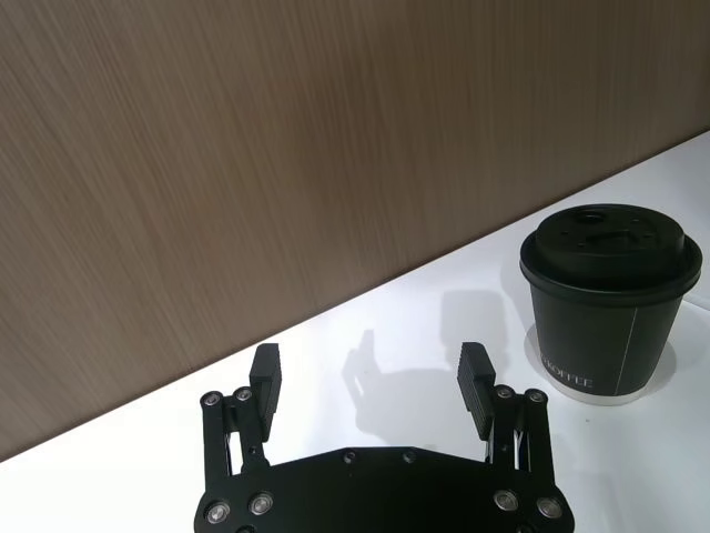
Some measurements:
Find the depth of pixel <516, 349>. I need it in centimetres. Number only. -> 31.6
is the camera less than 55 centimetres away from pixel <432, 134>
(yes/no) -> Yes
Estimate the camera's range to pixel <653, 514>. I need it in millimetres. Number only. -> 204
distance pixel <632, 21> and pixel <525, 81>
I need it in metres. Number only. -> 0.155
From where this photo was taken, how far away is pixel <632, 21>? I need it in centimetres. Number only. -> 46.3
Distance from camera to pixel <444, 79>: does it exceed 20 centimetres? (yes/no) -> Yes
